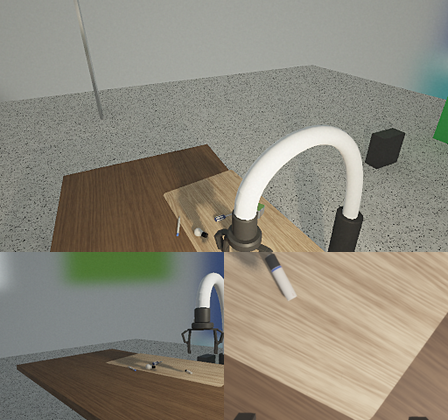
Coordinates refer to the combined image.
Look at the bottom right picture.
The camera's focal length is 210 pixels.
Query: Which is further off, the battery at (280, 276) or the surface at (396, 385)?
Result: surface at (396, 385)
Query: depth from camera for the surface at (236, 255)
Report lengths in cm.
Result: 19.5
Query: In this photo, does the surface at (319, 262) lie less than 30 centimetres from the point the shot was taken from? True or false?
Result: true
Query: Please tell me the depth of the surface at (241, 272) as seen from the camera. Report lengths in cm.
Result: 19.9
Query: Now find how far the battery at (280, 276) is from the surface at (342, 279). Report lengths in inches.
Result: 2.3
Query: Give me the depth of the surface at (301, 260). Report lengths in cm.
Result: 20.3
